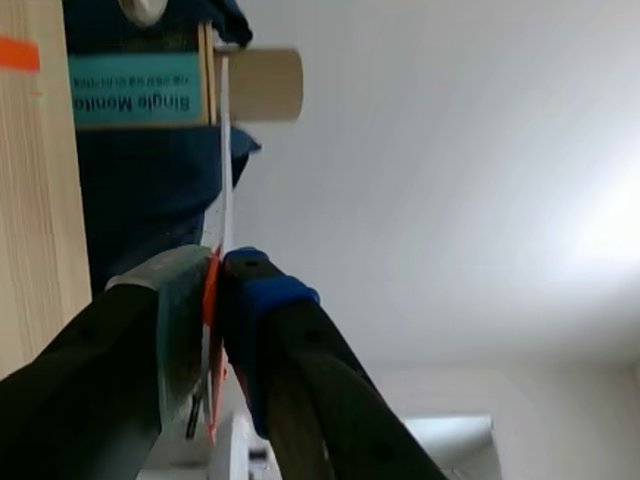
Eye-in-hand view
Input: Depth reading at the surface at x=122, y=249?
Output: It's about 0.60 m away.
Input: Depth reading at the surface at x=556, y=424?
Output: It's about 2.46 m away.
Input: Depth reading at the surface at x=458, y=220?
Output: It's about 1.58 m away.
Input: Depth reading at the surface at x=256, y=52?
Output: It's about 0.61 m away.
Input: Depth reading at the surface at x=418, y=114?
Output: It's about 1.25 m away.
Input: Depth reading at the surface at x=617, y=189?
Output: It's about 1.49 m away.
